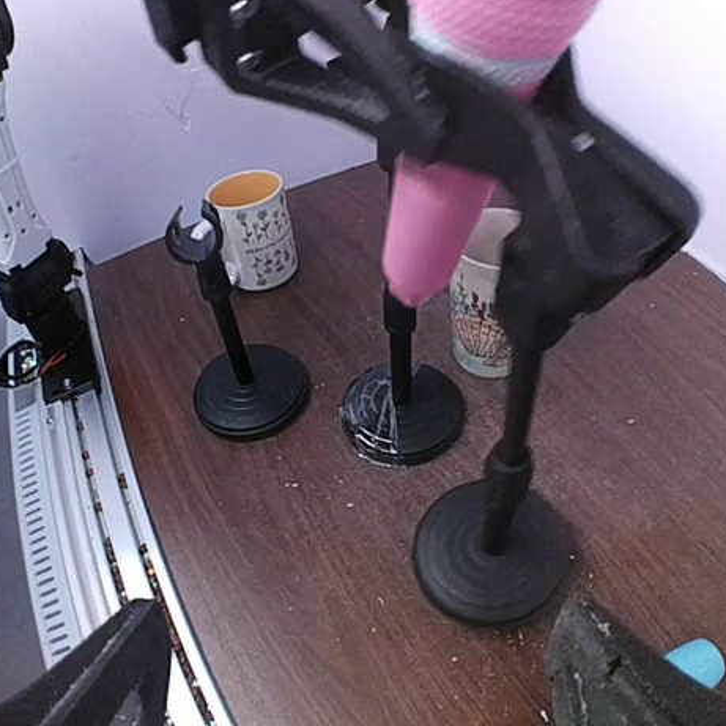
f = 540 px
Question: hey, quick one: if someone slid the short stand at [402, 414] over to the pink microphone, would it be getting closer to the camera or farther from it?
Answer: Closer.

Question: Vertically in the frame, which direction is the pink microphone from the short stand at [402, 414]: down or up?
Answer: Up.

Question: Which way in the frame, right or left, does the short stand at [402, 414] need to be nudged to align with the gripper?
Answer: Left.

